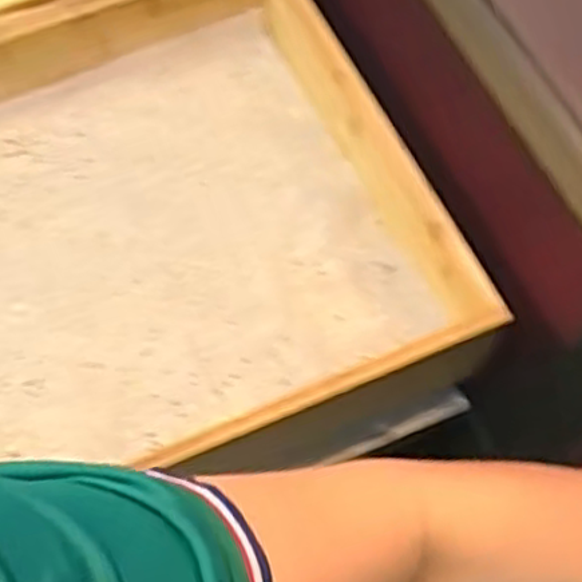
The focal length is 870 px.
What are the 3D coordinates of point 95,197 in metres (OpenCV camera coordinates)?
(-0.173, -0.080, 0.779)

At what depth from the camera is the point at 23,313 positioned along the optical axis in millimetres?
714

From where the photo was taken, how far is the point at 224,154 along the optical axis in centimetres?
79.7

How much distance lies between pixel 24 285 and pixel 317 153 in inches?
11.16

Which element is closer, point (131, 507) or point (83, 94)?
point (131, 507)

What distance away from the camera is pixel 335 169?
79.3 centimetres

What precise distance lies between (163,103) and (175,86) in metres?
0.02

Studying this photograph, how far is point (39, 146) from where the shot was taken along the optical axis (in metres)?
0.80

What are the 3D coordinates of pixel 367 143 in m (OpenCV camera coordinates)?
(0.062, -0.119, 0.752)

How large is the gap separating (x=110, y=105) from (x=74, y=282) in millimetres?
190

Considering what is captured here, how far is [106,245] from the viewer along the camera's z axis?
749 millimetres

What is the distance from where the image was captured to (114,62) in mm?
816

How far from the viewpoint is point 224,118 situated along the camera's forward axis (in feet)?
2.72

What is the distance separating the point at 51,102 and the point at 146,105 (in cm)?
8.6

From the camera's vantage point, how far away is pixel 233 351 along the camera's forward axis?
699 mm

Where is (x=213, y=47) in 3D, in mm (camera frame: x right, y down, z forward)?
(-73, -220, 838)

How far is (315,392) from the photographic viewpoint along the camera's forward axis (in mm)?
603

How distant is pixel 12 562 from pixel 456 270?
1.688ft

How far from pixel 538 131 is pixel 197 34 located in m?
0.36
